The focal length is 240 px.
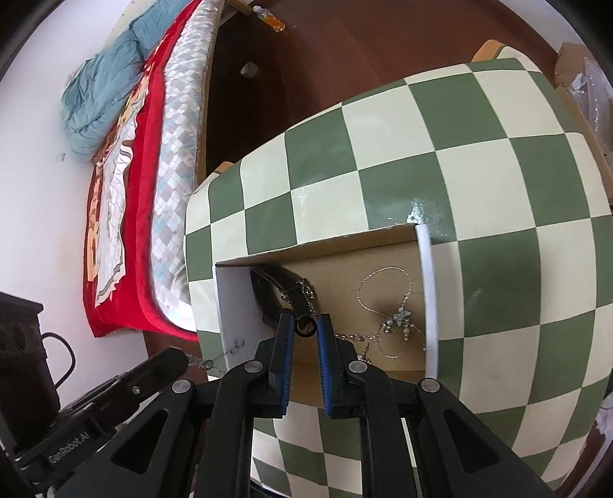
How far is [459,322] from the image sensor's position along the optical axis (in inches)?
6.25

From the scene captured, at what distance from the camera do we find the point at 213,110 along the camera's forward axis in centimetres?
107.8

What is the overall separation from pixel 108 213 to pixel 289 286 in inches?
36.94

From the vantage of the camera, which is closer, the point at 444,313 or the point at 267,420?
the point at 444,313

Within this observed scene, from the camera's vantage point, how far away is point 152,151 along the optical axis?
0.424 meters

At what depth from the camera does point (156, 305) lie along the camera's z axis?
0.382 m

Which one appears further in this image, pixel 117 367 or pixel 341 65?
pixel 117 367

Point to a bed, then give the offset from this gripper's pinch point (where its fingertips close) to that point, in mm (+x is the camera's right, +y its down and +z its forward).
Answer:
(161, 172), offset (-314, -227, 292)

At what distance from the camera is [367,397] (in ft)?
0.206

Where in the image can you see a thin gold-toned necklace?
(377, 285)

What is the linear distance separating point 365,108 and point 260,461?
1.715 feet

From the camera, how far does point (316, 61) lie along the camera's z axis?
0.732m

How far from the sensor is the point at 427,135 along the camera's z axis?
0.552 feet

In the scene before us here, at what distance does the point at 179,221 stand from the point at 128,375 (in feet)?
1.236

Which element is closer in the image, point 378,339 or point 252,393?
point 252,393

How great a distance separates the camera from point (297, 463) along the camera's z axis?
0.247 meters

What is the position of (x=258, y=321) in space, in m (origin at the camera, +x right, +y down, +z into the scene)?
(-0.049, 0.065, 0.243)

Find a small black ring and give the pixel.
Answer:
[305,326]

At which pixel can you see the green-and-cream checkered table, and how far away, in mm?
[479,172], 146 mm

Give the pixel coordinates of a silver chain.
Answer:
[307,297]

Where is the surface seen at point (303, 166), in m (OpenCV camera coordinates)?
(-0.001, -0.100, 0.239)

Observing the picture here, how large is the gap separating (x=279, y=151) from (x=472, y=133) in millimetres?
209

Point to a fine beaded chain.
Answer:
[210,362]
